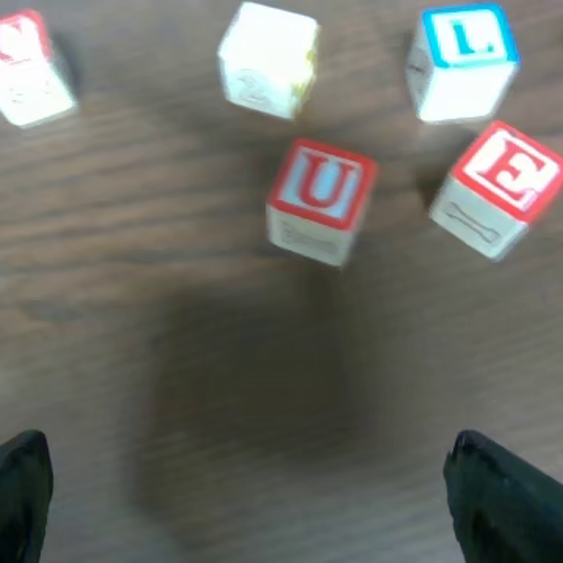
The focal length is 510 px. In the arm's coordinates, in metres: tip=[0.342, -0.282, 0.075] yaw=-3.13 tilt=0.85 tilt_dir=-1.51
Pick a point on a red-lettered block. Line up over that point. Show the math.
Red-lettered block: at (319, 197)
Going straight down, the gripper lands at: (253, 475)
Gap right in the picture ≈ 0.022 m
Gap up in the picture ≈ 0.087 m
Picture right, in the arm's axes = (cos(yaw), sin(yaw)) = (cos(-3.13), sin(-3.13)) = (-1.000, -0.012)
Picture up, in the arm's axes = (-sin(yaw), cos(yaw)) = (0.012, -1.000)
Move = gap right × picture right + gap up × picture up = 0.022 × (-1.000, -0.012) + 0.087 × (0.012, -1.000) = (-0.021, -0.087) m
New position = tip + move = (0.342, -0.282) + (-0.021, -0.087) = (0.321, -0.369) m
Distance to move = √((-0.021)² + (-0.087)²) = 0.089 m
Lined up before moving (within 0.02 m)? 0.089 ≥ 0.02, so no
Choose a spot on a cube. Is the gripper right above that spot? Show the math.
Cube: at (510, 174)
Going straight down, the gripper lands at: (253, 475)
Gap right in the picture ≈ 0.086 m
Gap up in the picture ≈ 0.094 m
Picture right, in the arm's axes = (cos(yaw), sin(yaw)) = (cos(-3.13), sin(-3.13)) = (-1.000, -0.012)
Picture up, in the arm's axes = (-sin(yaw), cos(yaw)) = (0.012, -1.000)
Move = gap right × picture right + gap up × picture up = 0.086 × (-1.000, -0.012) + 0.094 × (0.012, -1.000) = (-0.085, -0.095) m
New position = tip + move = (0.342, -0.282) + (-0.085, -0.095) = (0.257, -0.377) m
Distance to move = √((-0.085)² + (-0.095)²) = 0.127 m
Lined up (within 0.02 m)? 0.127 ≥ 0.02, so no
